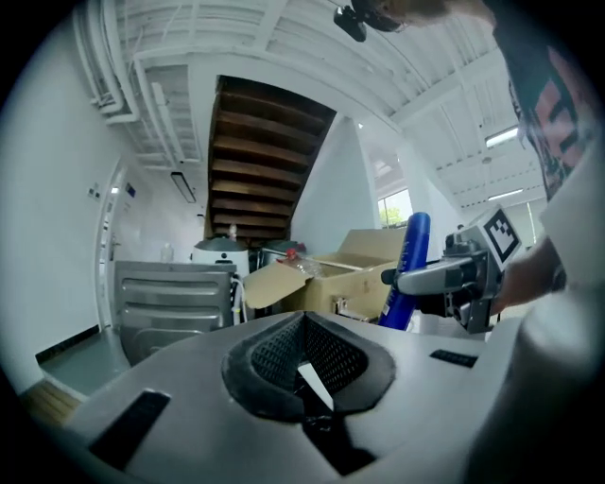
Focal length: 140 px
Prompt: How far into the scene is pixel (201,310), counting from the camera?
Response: Its depth is about 0.43 metres.

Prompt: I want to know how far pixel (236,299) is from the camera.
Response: Maybe 0.51 metres.

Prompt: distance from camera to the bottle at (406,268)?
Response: The camera is 0.15 metres from the bottle at (406,268).

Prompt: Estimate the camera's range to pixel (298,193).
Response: Maybe 2.03 metres.

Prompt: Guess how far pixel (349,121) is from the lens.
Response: About 1.26 metres.

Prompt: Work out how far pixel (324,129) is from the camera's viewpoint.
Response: Estimated at 1.42 metres.

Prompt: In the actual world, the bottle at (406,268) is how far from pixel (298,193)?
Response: Somewhere around 2.03 metres.

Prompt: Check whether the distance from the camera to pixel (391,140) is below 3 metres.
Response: yes

